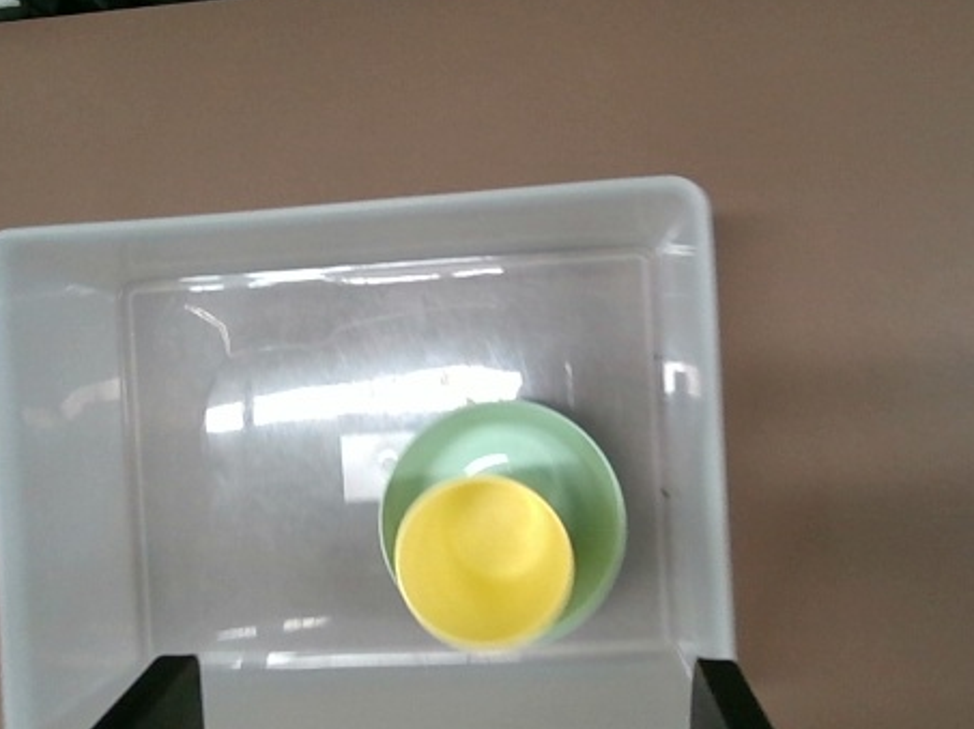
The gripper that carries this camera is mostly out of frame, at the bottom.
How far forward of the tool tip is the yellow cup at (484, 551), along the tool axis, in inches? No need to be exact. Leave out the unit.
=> 8
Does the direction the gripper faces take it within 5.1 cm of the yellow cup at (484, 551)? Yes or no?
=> Yes
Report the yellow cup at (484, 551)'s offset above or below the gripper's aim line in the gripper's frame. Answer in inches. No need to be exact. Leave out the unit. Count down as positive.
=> 1
